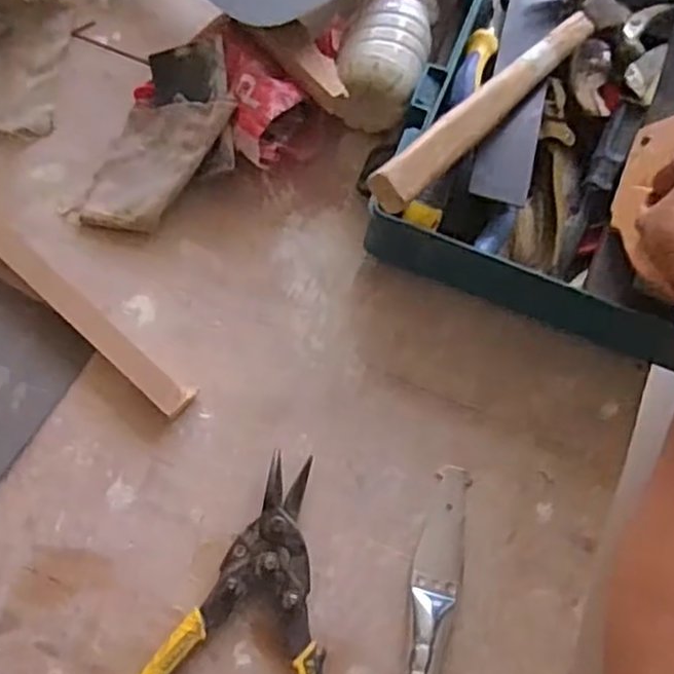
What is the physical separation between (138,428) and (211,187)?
0.725 ft

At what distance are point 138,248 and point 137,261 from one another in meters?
0.012

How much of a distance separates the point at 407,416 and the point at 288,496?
0.119 metres

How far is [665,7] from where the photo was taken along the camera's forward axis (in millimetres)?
671

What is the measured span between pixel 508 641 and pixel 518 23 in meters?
0.503

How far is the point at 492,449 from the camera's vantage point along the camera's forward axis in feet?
1.870

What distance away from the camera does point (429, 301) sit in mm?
611

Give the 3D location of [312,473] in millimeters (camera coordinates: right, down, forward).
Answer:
(-23, 107, 534)

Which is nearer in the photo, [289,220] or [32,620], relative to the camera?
[32,620]

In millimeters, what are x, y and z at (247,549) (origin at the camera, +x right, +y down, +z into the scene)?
(-69, 157, 501)

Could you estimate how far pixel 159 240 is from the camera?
588 millimetres

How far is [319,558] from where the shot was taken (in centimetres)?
51.3

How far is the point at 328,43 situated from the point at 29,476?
0.426m

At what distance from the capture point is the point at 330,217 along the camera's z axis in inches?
24.45

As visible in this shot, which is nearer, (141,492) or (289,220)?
(141,492)

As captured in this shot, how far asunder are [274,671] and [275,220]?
1.185ft

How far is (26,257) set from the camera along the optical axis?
55.9 centimetres

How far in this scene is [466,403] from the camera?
1.908 feet

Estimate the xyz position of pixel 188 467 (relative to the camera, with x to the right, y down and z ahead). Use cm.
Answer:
(-11.8, 10.3, 52.9)

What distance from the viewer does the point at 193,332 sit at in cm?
56.8
